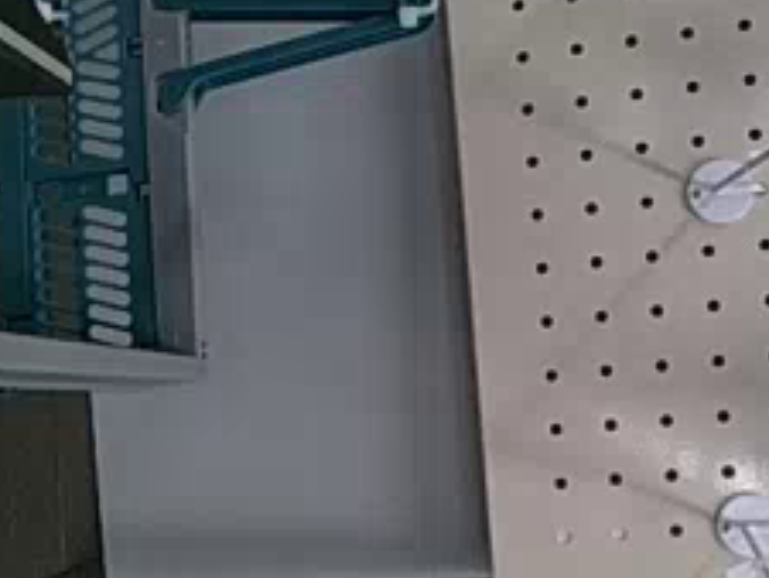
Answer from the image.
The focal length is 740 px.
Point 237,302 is 0.000 metres above the work surface.
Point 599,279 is 0.033 metres above the work surface.
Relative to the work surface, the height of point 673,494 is 0.032 metres.
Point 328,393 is 0.000 metres above the work surface.
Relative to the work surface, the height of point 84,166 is 0.147 metres.
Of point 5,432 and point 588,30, point 5,432 is higher.
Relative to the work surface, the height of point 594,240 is 0.033 metres.
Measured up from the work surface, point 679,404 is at 0.032 metres.
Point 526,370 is 0.035 metres above the work surface.
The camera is 0.436 metres above the work surface.
